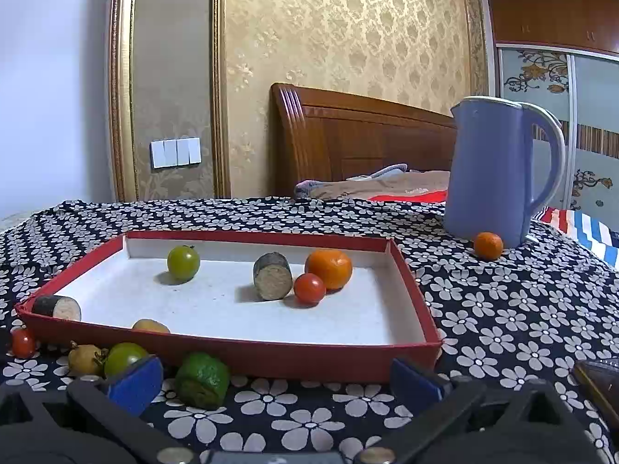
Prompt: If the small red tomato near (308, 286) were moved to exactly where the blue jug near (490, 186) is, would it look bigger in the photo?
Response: no

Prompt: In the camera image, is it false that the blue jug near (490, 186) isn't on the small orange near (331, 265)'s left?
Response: no

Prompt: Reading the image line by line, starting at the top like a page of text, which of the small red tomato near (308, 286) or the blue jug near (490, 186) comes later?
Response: the small red tomato

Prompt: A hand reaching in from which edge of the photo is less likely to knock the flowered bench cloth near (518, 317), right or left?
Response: left

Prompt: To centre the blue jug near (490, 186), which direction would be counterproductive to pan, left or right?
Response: left

